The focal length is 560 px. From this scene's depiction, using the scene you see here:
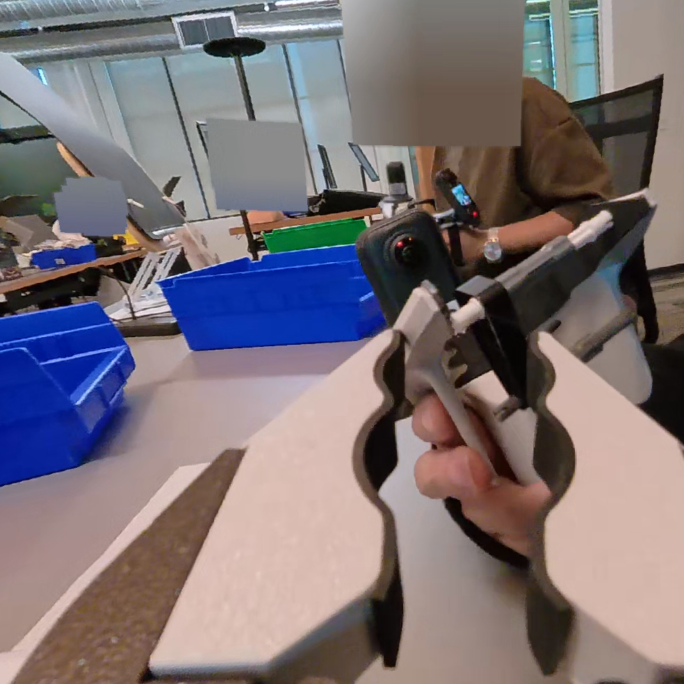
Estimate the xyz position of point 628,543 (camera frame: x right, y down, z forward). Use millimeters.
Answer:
(39, 28, 69)

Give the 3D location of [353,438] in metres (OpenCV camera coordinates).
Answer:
(0.003, 0.017, 0.098)

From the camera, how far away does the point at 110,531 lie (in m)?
0.375

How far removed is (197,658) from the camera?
0.216 feet

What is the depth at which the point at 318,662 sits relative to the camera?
65 mm

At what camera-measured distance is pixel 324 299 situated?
29.08 inches

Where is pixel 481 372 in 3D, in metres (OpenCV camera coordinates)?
(0.058, 0.013, 0.223)

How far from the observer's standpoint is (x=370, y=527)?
0.259ft

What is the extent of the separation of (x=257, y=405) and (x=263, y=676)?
494mm

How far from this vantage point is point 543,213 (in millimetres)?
1238

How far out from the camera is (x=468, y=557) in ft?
0.854

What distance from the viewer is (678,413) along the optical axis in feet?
1.049

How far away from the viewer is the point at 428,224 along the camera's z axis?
0.965ft
